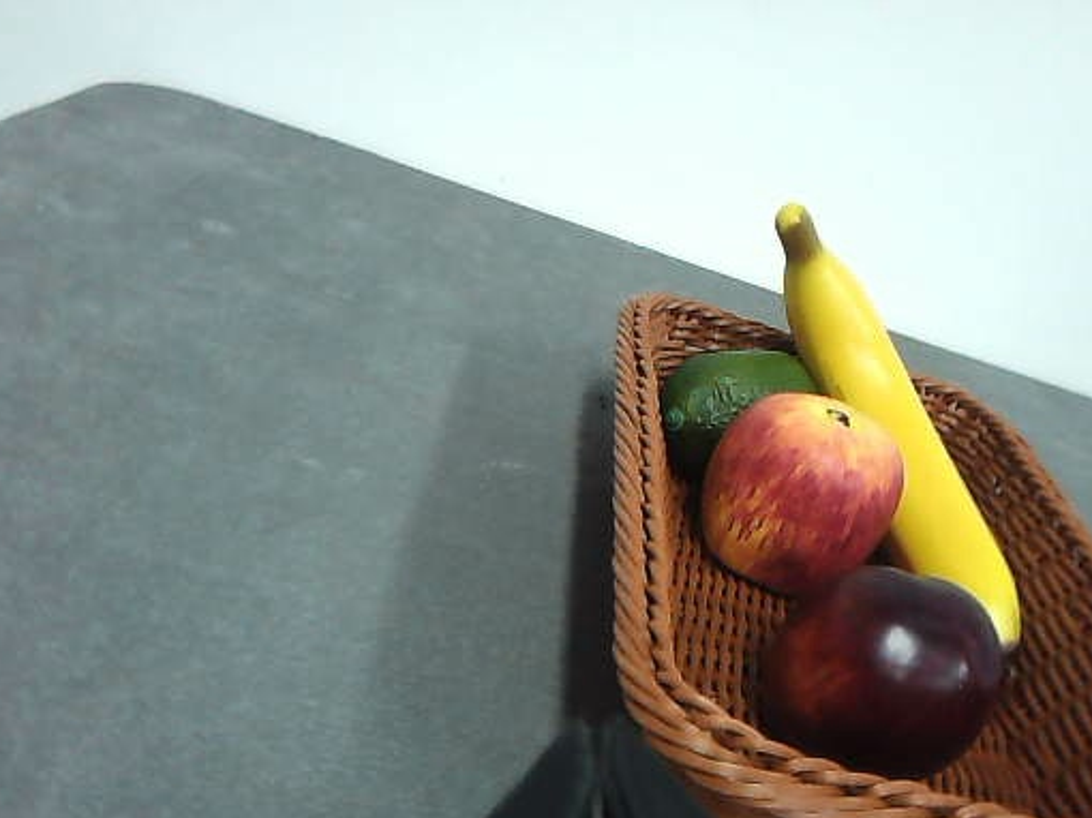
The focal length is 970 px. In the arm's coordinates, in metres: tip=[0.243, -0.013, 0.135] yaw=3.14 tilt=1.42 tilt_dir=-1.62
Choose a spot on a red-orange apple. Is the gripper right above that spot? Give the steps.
Red-orange apple: at (799, 491)
Going straight down, the gripper lands: below the picture
Offset right in the picture ≈ 0.087 m
Offset up in the picture ≈ 0.201 m
Picture right, in the arm's axes = (cos(yaw), sin(yaw)) = (cos(3.14), sin(3.14)) = (-1.000, 0.002)
Picture up, in the arm's axes = (-sin(yaw), cos(yaw)) = (-0.002, -1.000)
Move = offset right × picture right + offset up × picture up = 0.087 × (-1.000, 0.002) + 0.201 × (-0.002, -1.000) = (-0.087, -0.201) m
New position = tip + move = (0.243, -0.013) + (-0.087, -0.201) = (0.156, -0.214) m
Length of the move = √((-0.087)² + (-0.201)²) = 0.219 m
Lined up (within 0.02 m)? 0.219 ≥ 0.02, so no
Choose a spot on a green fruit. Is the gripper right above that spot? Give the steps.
Green fruit: at (722, 397)
Going straight down, the gripper lands: below the picture
Offset right in the picture ≈ 0.067 m
Offset up in the picture ≈ 0.271 m
Picture right, in the arm's axes = (cos(yaw), sin(yaw)) = (cos(3.14), sin(3.14)) = (-1.000, 0.002)
Picture up, in the arm's axes = (-sin(yaw), cos(yaw)) = (-0.002, -1.000)
Move = offset right × picture right + offset up × picture up = 0.067 × (-1.000, 0.002) + 0.271 × (-0.002, -1.000) = (-0.068, -0.271) m
New position = tip + move = (0.243, -0.013) + (-0.068, -0.271) = (0.175, -0.284) m
Length of the move = √((-0.068)² + (-0.271)²) = 0.279 m
Lined up (within 0.02 m)? 0.279 ≥ 0.02, so no
